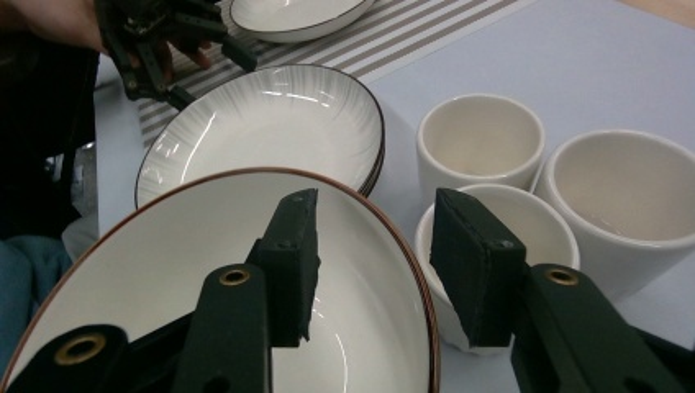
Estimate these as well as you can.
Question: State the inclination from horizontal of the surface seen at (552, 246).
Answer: Around 74°

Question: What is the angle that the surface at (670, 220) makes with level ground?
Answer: Around 86°

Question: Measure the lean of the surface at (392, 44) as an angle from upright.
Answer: Around 90°

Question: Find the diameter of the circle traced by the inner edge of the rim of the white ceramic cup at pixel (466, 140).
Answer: Around 5.7 cm

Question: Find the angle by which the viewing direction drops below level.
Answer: Around 53°

